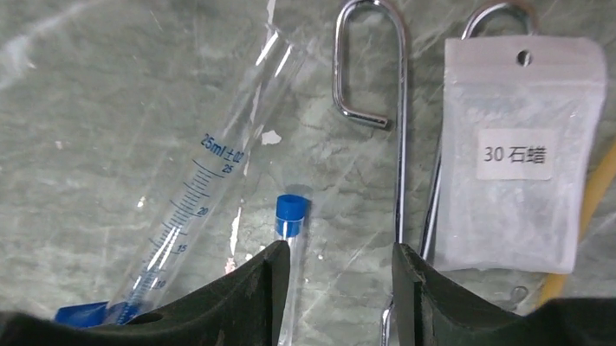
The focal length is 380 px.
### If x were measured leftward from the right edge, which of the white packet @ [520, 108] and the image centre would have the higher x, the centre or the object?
The centre.

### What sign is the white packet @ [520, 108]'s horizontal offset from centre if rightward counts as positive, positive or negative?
Positive.

